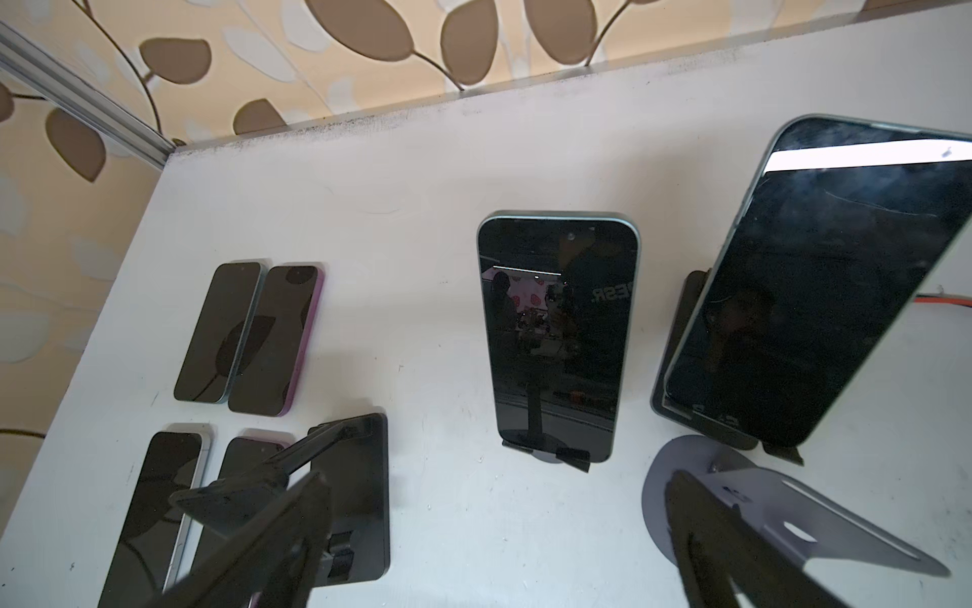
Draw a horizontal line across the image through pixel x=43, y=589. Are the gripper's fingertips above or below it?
above

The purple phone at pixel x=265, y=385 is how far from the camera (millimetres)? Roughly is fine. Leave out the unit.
342

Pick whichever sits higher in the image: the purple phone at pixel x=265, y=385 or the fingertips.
the purple phone at pixel x=265, y=385

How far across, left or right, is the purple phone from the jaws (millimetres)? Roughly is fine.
left by 232

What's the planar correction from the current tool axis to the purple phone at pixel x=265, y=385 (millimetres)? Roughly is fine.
left by 232, then down by 139

